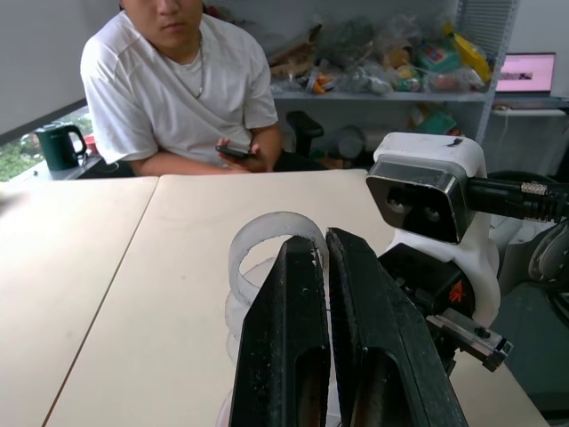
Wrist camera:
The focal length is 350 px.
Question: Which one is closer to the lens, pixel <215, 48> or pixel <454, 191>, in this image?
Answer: pixel <454, 191>

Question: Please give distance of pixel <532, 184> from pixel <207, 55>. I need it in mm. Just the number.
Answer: 868

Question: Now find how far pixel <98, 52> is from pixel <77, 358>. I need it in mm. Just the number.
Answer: 706

